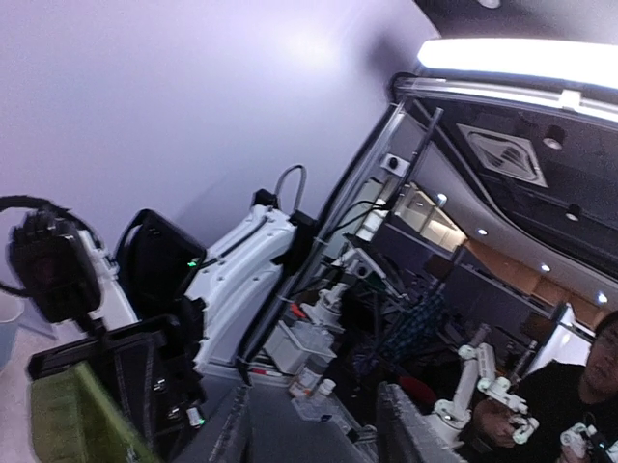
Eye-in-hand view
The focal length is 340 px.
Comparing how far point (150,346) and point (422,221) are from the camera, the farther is point (422,221).
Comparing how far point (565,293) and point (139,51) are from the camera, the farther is point (565,293).
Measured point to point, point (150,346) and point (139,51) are 47.5cm apart.
